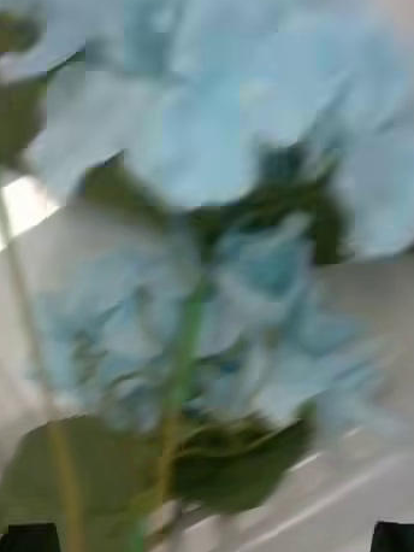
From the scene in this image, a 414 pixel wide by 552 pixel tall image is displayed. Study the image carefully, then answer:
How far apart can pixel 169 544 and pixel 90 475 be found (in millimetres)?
58

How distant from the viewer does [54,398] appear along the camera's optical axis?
263mm

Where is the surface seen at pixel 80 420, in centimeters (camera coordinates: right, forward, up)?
(-7.1, 26.2, -8.1)

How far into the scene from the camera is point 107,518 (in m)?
0.26

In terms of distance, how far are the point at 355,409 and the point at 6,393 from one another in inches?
7.69

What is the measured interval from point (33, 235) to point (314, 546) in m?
0.23

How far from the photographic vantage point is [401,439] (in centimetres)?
25.2

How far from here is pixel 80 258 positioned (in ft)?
0.87

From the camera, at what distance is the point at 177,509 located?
10.08 inches

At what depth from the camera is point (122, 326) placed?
0.26 metres

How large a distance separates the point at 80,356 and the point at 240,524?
0.13 m

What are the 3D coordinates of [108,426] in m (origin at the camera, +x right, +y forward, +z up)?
(-0.055, 0.262, -0.084)

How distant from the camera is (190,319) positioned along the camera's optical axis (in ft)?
0.85

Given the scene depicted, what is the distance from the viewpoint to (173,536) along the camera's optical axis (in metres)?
0.26

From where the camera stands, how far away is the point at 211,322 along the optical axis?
256 mm

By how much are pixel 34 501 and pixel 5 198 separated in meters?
0.17

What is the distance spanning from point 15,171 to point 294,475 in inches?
9.07

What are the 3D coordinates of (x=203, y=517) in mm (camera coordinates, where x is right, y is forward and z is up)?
(-2, 255, -135)
